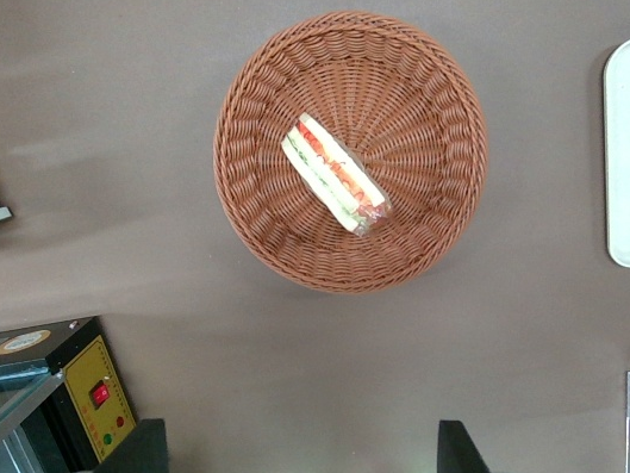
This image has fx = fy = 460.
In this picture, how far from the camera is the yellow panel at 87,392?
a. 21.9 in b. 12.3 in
a. 21.9 in
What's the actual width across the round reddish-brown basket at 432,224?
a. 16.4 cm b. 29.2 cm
b. 29.2 cm
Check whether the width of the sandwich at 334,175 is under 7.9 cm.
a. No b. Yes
b. Yes
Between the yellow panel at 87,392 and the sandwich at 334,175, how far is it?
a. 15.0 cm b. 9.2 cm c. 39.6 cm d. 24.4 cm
c. 39.6 cm
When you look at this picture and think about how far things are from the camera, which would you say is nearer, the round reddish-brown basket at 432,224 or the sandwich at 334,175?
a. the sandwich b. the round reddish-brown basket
a. the sandwich
